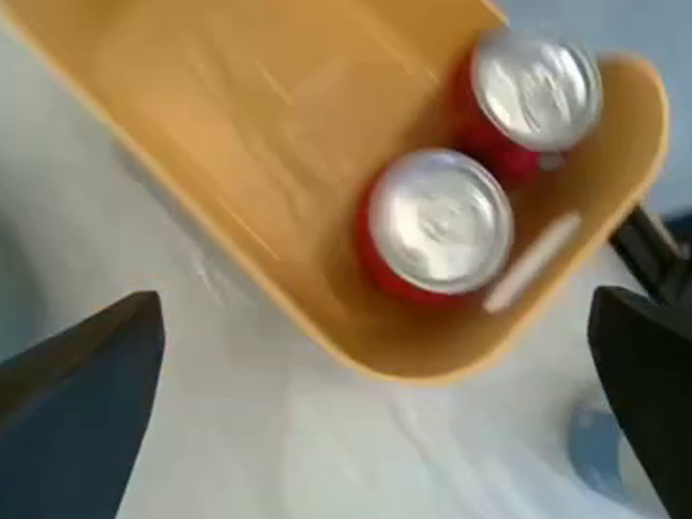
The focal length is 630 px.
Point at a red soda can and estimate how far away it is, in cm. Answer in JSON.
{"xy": [433, 210], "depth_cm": 24.1}
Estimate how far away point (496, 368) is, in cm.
36.0
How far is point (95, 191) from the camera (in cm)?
35.5
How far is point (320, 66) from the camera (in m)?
0.376
